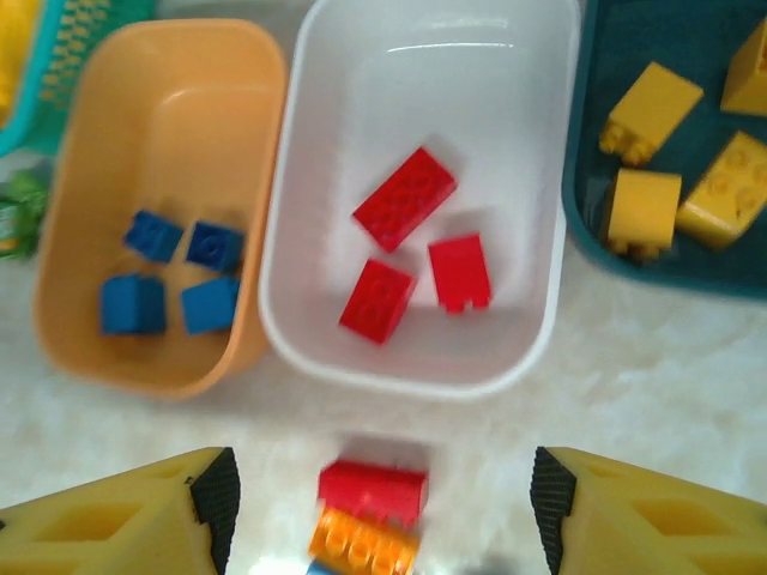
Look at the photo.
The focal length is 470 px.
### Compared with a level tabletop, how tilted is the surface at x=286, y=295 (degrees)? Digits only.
82

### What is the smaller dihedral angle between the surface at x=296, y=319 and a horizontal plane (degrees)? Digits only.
80

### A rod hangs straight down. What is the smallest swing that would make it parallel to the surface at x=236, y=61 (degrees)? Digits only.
6

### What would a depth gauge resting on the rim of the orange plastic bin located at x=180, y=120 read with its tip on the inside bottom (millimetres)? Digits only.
64

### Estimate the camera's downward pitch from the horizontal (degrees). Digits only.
74

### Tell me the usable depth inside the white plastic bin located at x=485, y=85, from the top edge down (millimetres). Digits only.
63

